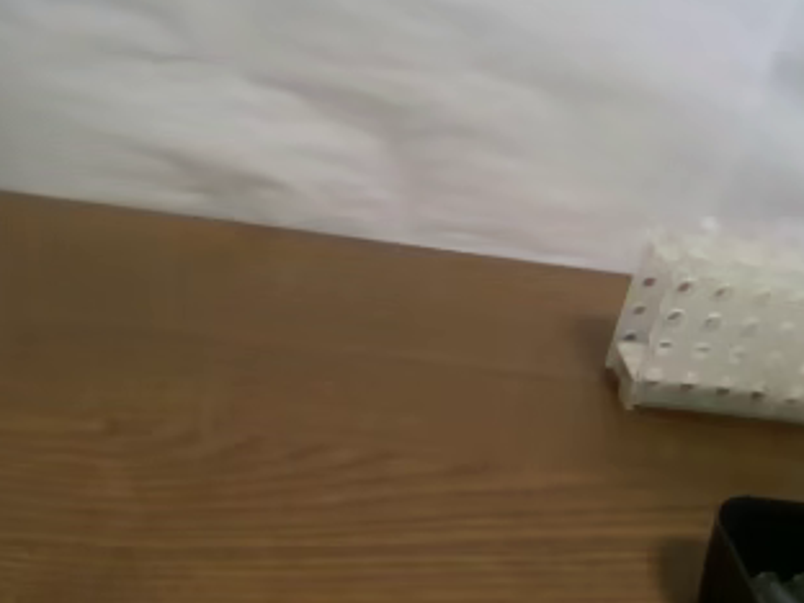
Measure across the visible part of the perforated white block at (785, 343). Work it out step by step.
Real span ≈ 9.7 cm
Edge pixels: (777, 418), (796, 254)
Span in pixels = √((796 - 777)² + (418 - 254)²) = 165 px
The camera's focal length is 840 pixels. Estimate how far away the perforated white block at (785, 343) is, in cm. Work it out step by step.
Distance from the camera = focal length · real span / span in pixels = 840 · 9.7 / 165 = 49.4 cm
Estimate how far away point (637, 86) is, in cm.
58.0
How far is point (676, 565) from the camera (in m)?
0.375
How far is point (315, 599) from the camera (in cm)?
32.6
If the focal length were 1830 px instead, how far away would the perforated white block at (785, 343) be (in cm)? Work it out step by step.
Distance from the camera = focal length · real span / span in pixels = 1830 · 9.7 / 165 = 107.6 cm
